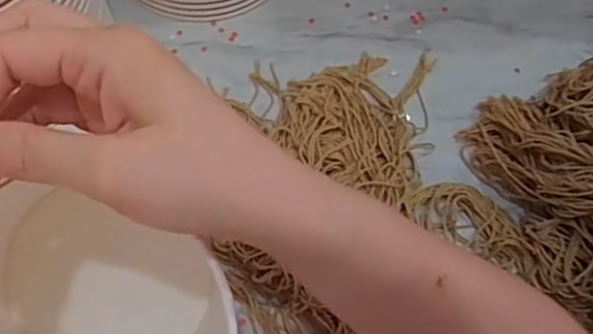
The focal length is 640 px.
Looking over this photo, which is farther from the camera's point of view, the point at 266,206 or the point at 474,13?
the point at 474,13

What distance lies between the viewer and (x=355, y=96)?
503 millimetres

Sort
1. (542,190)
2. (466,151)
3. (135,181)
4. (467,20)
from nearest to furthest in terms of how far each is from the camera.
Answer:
(135,181), (542,190), (466,151), (467,20)

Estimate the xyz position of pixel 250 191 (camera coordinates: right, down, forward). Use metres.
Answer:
(-0.017, 0.009, 0.235)

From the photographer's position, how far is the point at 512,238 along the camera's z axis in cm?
45.4

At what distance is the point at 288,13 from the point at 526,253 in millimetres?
270

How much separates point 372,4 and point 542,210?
225 millimetres

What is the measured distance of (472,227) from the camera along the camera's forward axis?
1.527 feet

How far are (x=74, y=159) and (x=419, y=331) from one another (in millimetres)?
182

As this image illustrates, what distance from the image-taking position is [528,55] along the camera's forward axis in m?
0.532

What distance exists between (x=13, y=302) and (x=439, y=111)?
33.7 cm

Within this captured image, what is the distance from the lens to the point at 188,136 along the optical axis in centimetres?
22.9

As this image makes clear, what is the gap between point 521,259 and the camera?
17.80 inches

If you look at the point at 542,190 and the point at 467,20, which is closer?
the point at 542,190

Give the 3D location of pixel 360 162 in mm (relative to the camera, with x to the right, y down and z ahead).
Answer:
(48, -3, 471)

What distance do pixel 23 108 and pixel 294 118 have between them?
251 millimetres

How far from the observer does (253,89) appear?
0.513 meters

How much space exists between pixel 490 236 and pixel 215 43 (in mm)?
266

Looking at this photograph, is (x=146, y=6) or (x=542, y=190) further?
(x=146, y=6)

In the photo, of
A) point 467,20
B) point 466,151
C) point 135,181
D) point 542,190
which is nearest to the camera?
point 135,181

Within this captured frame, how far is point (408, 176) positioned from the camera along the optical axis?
0.475 metres

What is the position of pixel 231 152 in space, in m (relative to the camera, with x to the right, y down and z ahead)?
(-0.024, -0.005, 0.235)

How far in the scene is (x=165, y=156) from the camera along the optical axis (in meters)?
0.225
